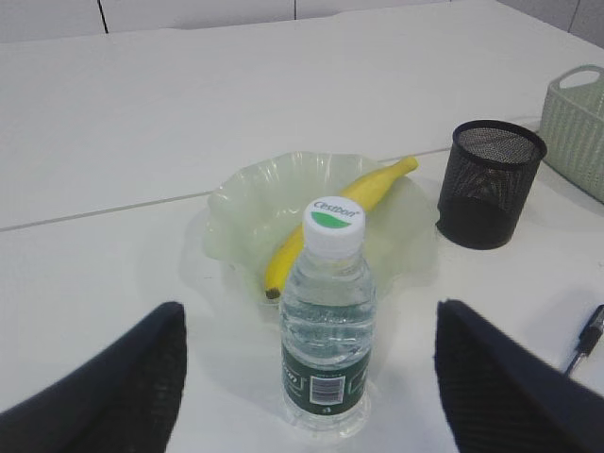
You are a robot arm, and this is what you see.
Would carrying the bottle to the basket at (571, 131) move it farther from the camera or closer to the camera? farther
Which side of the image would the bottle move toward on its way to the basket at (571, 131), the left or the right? right
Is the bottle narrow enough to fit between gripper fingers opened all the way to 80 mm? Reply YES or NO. YES
